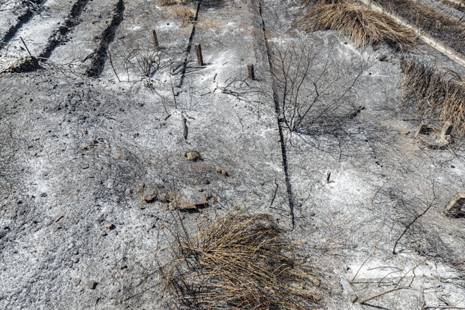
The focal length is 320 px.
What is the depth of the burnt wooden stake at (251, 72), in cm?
612.9
